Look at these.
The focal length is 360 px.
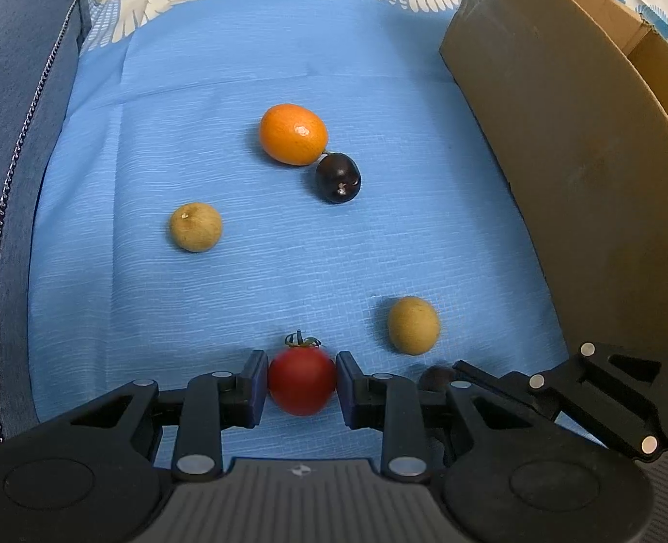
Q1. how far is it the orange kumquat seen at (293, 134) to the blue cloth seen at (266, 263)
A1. Around 0.074 m.

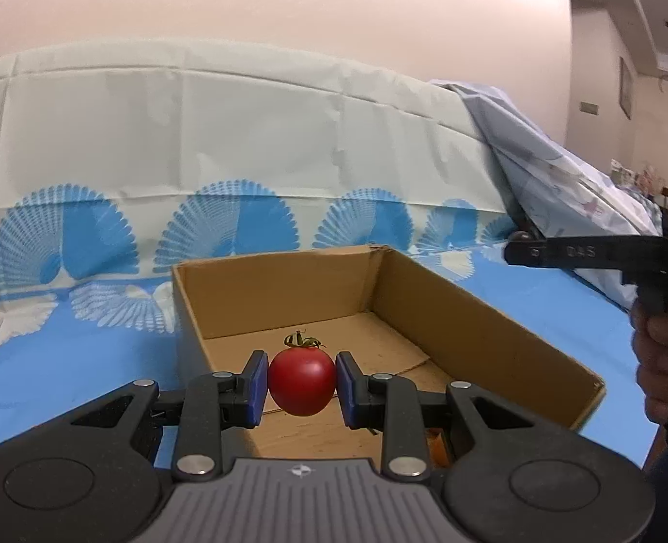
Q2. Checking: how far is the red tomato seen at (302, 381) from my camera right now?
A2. Around 0.132 m.

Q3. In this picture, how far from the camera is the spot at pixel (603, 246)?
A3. Around 0.170 m.

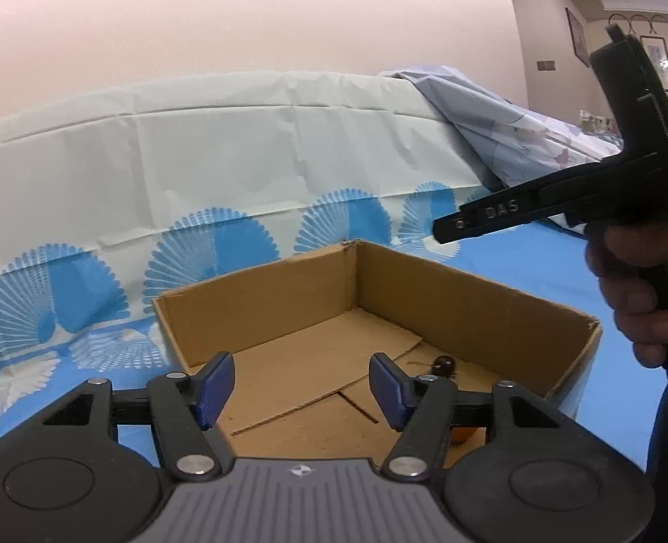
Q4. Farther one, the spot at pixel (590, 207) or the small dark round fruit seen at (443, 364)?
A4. The small dark round fruit seen at (443, 364).

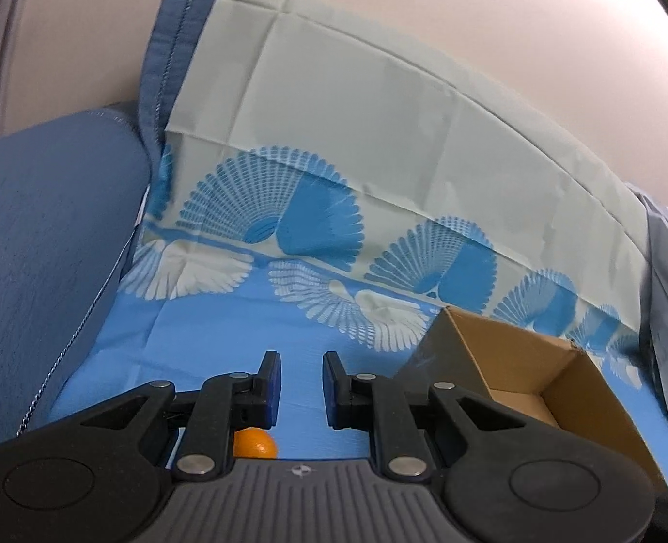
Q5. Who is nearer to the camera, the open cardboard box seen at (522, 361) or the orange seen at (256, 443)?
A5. The orange.

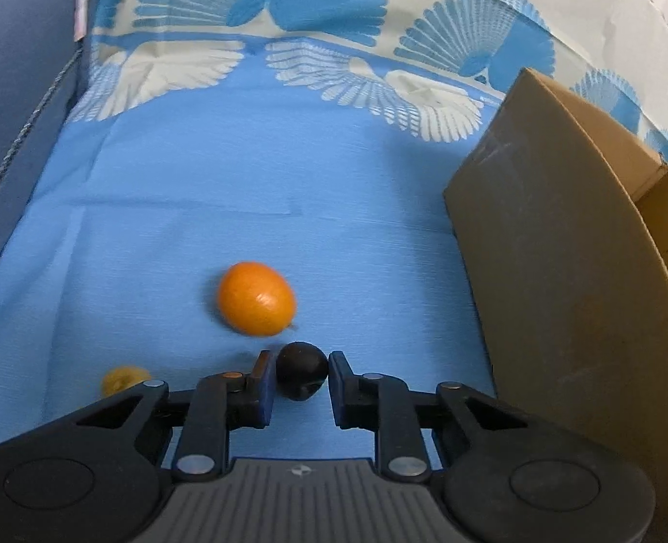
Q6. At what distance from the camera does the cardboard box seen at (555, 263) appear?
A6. Around 0.176 m.

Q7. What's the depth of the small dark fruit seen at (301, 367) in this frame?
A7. Around 0.141 m.

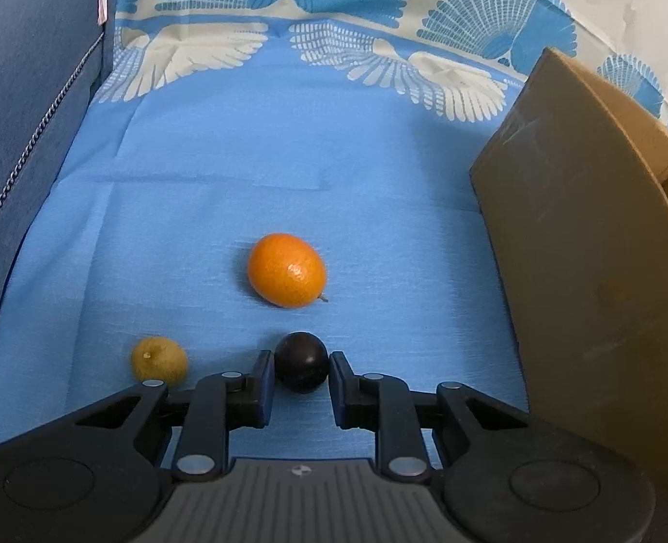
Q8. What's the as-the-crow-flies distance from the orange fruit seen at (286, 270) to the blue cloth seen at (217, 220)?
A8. Around 0.065 m.

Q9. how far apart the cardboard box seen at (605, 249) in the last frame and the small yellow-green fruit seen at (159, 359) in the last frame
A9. Around 0.225 m.

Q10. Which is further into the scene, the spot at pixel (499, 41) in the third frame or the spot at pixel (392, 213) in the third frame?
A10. The spot at pixel (499, 41) in the third frame.

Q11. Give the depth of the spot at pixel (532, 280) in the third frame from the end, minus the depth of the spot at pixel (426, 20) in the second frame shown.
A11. -0.218 m.

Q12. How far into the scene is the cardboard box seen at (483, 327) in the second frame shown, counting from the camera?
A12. Around 0.365 m.

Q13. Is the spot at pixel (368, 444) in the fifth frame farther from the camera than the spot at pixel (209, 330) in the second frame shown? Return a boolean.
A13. False

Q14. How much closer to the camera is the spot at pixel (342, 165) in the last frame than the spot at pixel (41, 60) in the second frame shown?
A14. 0.105 m.

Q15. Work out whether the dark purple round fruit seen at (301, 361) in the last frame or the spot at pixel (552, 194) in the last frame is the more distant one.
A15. The spot at pixel (552, 194) in the last frame.

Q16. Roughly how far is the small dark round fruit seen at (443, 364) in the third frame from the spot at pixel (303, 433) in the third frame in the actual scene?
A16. Around 0.160 m.

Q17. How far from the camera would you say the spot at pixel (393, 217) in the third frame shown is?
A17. Around 0.859 m.

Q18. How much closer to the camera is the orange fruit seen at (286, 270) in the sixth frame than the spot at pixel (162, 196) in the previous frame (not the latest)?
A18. 0.041 m.

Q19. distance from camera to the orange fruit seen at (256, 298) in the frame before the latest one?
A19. Around 0.169 m.

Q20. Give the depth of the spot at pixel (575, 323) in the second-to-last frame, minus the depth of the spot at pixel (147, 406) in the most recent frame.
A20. 0.082 m.

